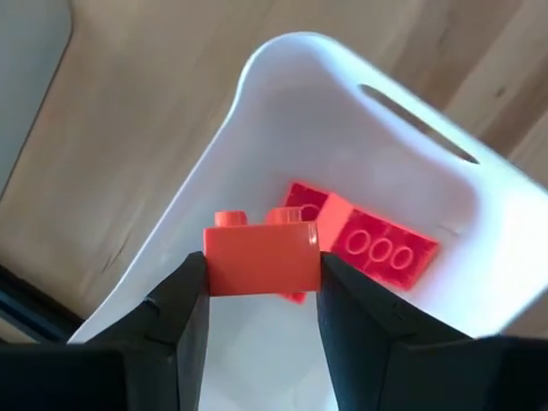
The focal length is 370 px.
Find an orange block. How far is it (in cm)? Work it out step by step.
Position in the image: (259, 256)
Endpoints: (205, 255), (319, 248)
Apparent size = √((319 - 205)² + (255 - 248)²) = 114 px
Actual size ≈ 3.0 cm
Depth = focal length × actual size / apparent size = 370 × 3.0 / 114 = 9.7 cm
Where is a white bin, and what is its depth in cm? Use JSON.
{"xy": [500, 206], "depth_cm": 19.7}
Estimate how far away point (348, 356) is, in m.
0.078
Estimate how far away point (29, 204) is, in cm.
26.0
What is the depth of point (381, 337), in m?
0.065
